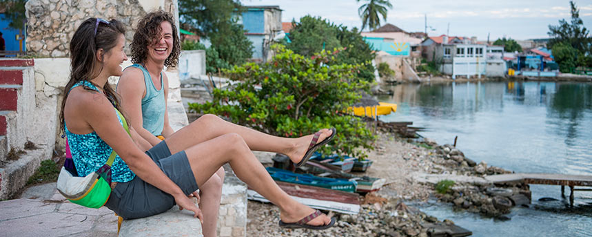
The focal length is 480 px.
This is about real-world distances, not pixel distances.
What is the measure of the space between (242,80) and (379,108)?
14.1m

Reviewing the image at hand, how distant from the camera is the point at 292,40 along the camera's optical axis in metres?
32.9

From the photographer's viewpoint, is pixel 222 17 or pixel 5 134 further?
pixel 222 17

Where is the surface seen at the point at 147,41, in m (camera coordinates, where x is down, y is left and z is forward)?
(-0.53, 1.02, 3.29)

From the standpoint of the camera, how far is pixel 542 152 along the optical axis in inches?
782

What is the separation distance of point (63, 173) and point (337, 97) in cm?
733

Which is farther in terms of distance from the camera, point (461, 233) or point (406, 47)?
point (406, 47)

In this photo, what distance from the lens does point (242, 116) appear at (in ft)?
31.3

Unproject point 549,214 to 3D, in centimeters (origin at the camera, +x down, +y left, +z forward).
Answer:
(236, -626, 1186)

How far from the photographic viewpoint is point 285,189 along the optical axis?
9.32 m

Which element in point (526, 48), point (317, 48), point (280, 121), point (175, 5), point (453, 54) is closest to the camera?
point (175, 5)

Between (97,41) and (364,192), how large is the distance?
9.21m

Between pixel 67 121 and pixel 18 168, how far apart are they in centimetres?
193

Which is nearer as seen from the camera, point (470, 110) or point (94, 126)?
point (94, 126)

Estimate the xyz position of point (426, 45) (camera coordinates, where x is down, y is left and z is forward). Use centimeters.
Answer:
(-926, -1675, 6147)

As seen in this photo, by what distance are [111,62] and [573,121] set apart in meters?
31.8

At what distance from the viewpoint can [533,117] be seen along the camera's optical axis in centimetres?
3042

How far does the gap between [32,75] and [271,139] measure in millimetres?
3139

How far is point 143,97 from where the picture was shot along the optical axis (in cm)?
330

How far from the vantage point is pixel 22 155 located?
4.27 m

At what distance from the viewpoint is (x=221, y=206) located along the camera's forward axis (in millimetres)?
5344

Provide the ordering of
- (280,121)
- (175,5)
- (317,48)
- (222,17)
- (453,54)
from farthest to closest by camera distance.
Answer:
(453,54) → (317,48) → (222,17) → (280,121) → (175,5)

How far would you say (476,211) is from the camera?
11.4 meters
